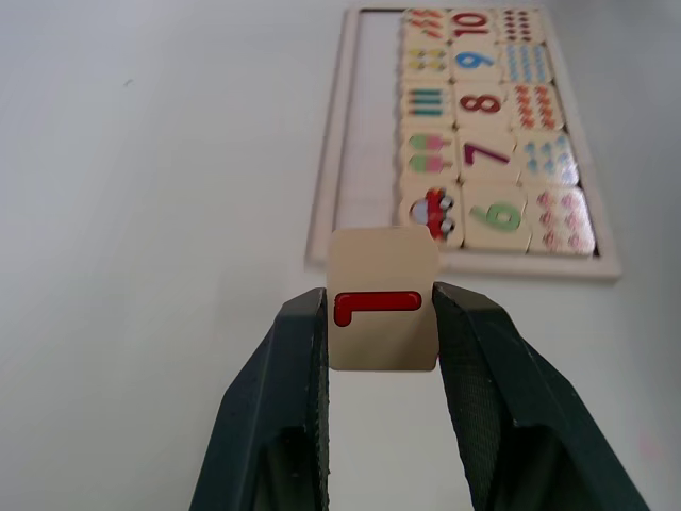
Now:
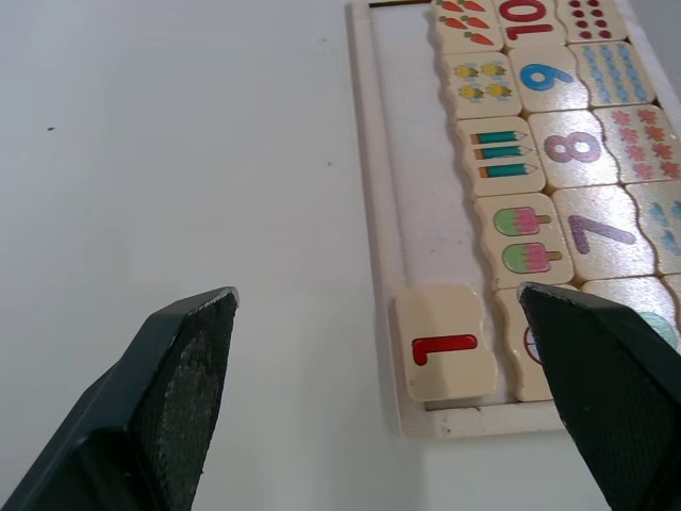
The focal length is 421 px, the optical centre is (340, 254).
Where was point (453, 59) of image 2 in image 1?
[410, 44]
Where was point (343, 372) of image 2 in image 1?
[282, 223]
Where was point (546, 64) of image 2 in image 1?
[477, 53]
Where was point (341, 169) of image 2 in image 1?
[313, 106]
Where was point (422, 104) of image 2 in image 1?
[382, 72]
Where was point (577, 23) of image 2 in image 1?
[507, 30]
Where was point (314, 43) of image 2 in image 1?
[316, 30]
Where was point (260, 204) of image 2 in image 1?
[252, 122]
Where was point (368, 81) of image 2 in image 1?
[348, 55]
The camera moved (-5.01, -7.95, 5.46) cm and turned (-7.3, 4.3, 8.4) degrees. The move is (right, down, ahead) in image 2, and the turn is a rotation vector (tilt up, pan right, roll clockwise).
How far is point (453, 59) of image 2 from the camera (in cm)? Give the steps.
Match in image 1: (410, 44)
Lens distortion: small
Corrected for the turn = (410, 44) rotated by (7.3, -4.3, -8.4) degrees = (344, -32)
Shift in x = 344 − 453 = -109 px
Pixels from centre = 344 − 340 = 4 px
Depth = (focal length × move right − pixels from centre × move ahead) / shift = (421 × (-5.01) − 4 × 5.46) / (-109) = (-2109.21 − 21.84) / (-109) = -2131.05 / (-109) = 19.6 cm
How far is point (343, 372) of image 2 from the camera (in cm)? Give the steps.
Match in image 1: (282, 223)
Lens distortion: small
Corrected for the turn = (282, 223) rotated by (7.3, -4.3, -8.4) degrees = (240, 179)
Shift in y = 179 − 372 = -193 px
Pixels from centre = 179 − 254 = -75 px
Depth = (focal length × move down − pixels from centre × move ahead) / shift = (421 × (-7.95) − (-75) × 5.46) / (-193) = (-3346.95 − (-409.5)) / (-193) = -2937.45 / (-193) = 15.2 cm
